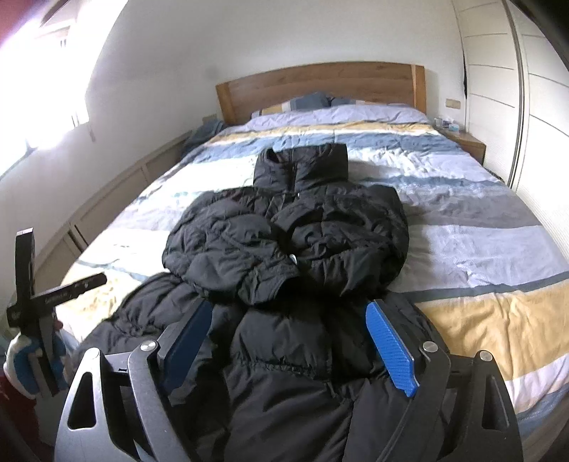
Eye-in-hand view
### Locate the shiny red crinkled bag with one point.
Shiny red crinkled bag not found

